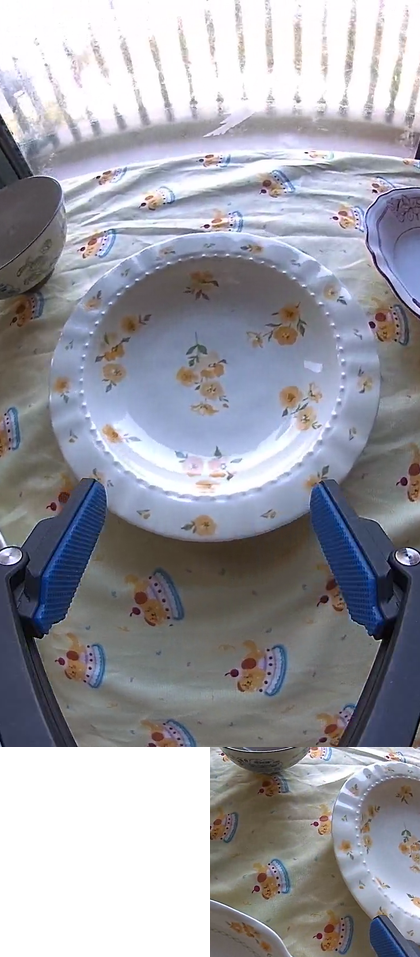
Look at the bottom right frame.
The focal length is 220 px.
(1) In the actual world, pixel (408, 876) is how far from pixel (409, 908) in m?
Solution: approximately 0.043 metres
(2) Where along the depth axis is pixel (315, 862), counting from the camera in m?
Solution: approximately 0.213 metres
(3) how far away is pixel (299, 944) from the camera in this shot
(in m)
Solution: approximately 0.187 metres
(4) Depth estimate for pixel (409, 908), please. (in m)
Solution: approximately 0.185 metres
